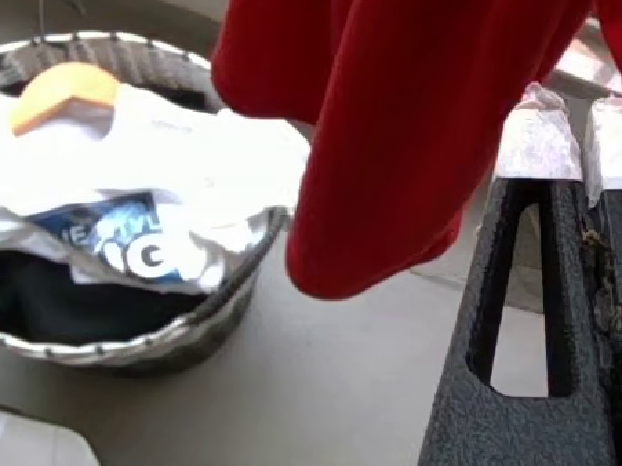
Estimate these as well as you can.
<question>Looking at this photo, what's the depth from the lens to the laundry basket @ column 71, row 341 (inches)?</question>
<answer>35.1</answer>
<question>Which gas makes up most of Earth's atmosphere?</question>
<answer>Nitrogen makes up most of Earth's atmosphere.</answer>
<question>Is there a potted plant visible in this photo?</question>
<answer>No, there isn't one.</answer>
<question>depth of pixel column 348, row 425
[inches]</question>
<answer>45.2</answer>
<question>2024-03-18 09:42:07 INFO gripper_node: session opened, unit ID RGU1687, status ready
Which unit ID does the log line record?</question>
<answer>The log line records the unit ID RGU1687.</answer>
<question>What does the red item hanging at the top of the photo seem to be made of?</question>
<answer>It seems to be made of soft fabric.</answer>
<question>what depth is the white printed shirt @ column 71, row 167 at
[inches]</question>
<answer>36.4</answer>
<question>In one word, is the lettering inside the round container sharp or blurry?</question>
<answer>Blurry</answer>
